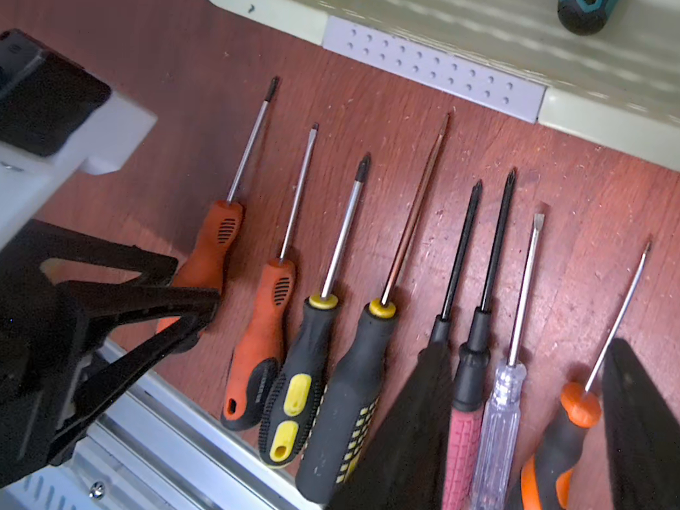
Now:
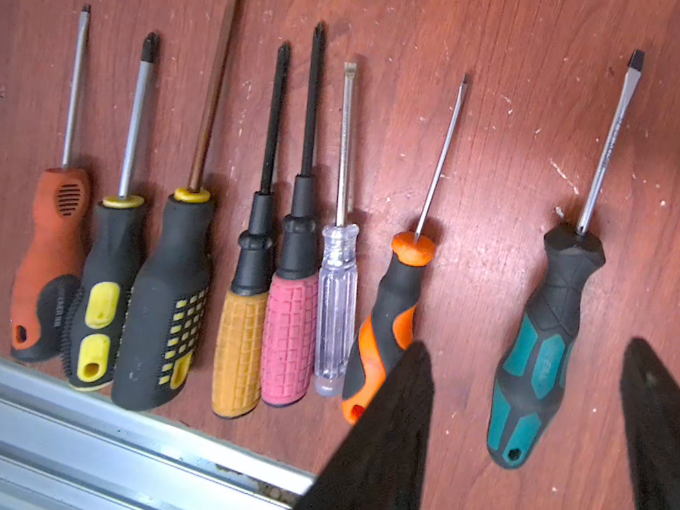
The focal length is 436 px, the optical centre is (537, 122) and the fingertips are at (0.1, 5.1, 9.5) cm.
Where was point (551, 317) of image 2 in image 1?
out of view
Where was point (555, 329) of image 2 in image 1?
out of view
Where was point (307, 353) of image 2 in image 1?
[466, 484]
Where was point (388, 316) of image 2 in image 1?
[553, 472]
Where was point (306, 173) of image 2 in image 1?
[485, 308]
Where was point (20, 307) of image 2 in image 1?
[234, 383]
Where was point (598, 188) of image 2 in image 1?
out of view
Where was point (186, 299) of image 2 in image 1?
[367, 407]
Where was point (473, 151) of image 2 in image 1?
[647, 316]
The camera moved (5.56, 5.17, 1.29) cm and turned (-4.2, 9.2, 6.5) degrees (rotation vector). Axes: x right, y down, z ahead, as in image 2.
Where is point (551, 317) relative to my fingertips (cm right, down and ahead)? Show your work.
In image 1: out of view, so can't triangulate
Depth ≈ 18.2 cm
Right of the camera ≈ 0.6 cm
Down from the camera ≈ 7.6 cm
From the fingertips = (right, down, depth) - fingertips = (0.6, 7.6, 18.2) - (0.1, 5.1, 9.5) = (0.5, 2.5, 8.7) cm
Between the fingers? no
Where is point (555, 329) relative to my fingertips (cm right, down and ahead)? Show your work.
In image 1: out of view, so can't triangulate
Depth ≈ 18.2 cm
Right of the camera ≈ 0.8 cm
Down from the camera ≈ 8.0 cm
From the fingertips = (right, down, depth) - fingertips = (0.8, 8.0, 18.2) - (0.1, 5.1, 9.5) = (0.7, 2.9, 8.7) cm
Between the fingers? no
